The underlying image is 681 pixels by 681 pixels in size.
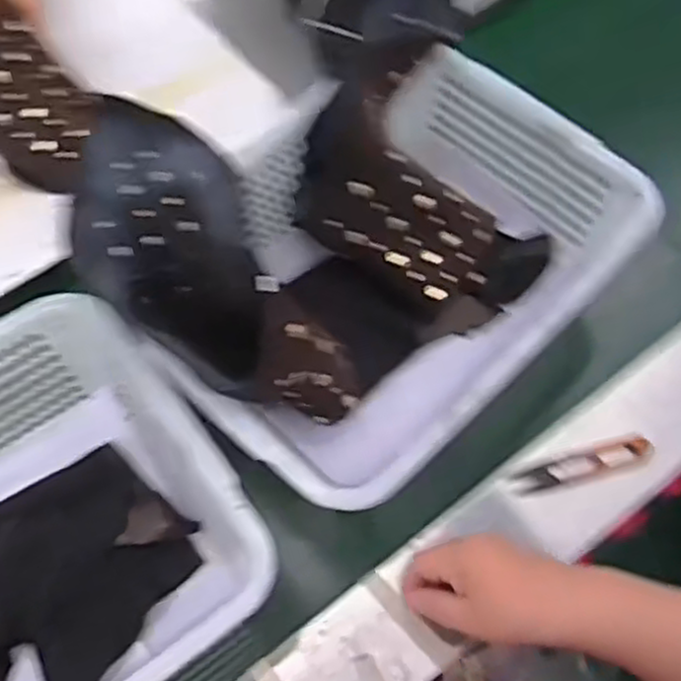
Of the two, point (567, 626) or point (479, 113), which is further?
point (479, 113)

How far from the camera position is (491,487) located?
60.5cm

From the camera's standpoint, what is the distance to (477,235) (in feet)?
2.334

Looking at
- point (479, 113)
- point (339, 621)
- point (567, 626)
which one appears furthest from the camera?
point (479, 113)

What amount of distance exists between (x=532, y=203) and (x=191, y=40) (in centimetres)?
38.6

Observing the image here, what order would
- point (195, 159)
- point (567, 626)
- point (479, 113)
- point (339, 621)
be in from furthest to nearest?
point (479, 113) > point (195, 159) > point (339, 621) > point (567, 626)

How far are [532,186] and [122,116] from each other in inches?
14.16

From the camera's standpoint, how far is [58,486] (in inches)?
24.65

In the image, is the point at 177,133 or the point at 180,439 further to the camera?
the point at 177,133

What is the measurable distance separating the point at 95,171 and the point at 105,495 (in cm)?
25.8

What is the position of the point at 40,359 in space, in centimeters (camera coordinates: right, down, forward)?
(-24.3, 1.9, 63.2)

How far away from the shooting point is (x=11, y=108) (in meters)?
0.750

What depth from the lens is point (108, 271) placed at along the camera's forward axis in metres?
0.583

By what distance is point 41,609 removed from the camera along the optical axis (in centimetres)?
58.9

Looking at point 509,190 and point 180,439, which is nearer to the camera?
point 180,439

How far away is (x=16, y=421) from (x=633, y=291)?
56.4cm

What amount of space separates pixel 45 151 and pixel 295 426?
361mm

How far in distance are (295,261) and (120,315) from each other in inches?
7.01

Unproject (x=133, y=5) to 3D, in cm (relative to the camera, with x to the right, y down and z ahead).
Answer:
(-22.0, -35.2, 87.1)

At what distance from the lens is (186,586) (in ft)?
1.953

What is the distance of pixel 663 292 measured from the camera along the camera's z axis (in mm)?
701

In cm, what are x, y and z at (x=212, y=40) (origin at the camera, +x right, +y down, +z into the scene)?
(-12.9, -29.9, 82.2)

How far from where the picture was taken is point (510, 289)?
72.6 centimetres
